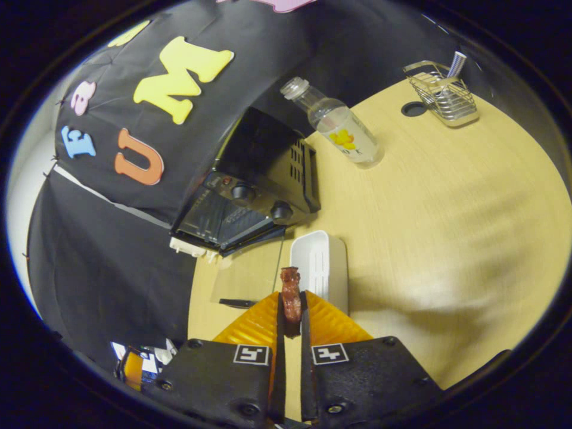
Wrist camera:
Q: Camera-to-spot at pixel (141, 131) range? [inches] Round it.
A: 22
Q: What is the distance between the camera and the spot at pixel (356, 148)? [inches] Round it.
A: 10
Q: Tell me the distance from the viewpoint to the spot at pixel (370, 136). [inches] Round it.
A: 10
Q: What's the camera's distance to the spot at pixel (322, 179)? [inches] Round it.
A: 15
